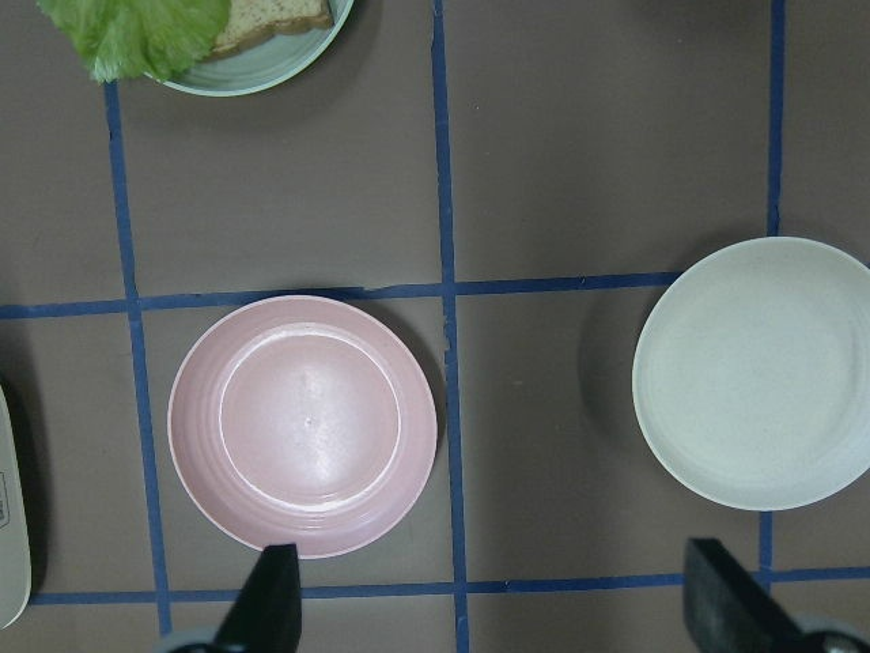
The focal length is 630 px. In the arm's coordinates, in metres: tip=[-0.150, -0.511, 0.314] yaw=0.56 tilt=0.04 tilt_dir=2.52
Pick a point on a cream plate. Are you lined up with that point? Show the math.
Cream plate: at (753, 374)
Spot straight below the gripper: (464, 369)
Gap right in the image: about 0.218 m
Gap up in the image: about -0.007 m
Image right, in the arm's axes = (cos(yaw), sin(yaw)) = (cos(0.56), sin(0.56)) = (0.847, 0.531)
Image up, in the arm's axes = (-sin(yaw), cos(yaw)) = (-0.531, 0.847)
Move = gap right * image right + gap up * image up = 0.218 * (0.847, 0.531) + (-0.007) * (-0.531, 0.847) = (0.188, 0.110) m
New position = tip + move = (-0.150, -0.511) + (0.188, 0.110) = (0.038, -0.401) m
Distance to move = sqrt(0.188^2 + 0.110^2) = 0.218 m
Lined up (within 0.02 m)? 0.218 >= 0.02, so no
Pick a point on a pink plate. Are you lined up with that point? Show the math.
Pink plate: at (302, 425)
Spot straight below the gripper: (464, 369)
Gap right in the image: about -0.128 m
Gap up in the image: about -0.042 m
Image right, in the arm's axes = (cos(yaw), sin(yaw)) = (cos(0.56), sin(0.56)) = (0.847, 0.531)
Image up, in the arm's axes = (-sin(yaw), cos(yaw)) = (-0.531, 0.847)
Move = gap right * image right + gap up * image up = -0.128 * (0.847, 0.531) + (-0.042) * (-0.531, 0.847) = (-0.086, -0.104) m
New position = tip + move = (-0.150, -0.511) + (-0.086, -0.104) = (-0.236, -0.615) m
Distance to move = sqrt((-0.086)^2 + (-0.104)^2) = 0.135 m
Lined up (within 0.02 m)? 0.135 >= 0.02, so no
